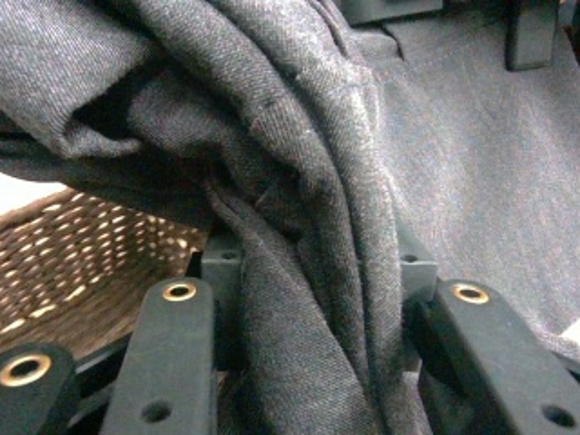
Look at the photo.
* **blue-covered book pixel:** no blue-covered book in this image
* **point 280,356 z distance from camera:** 0.073 meters
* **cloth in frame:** yes
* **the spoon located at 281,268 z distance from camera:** no spoon visible
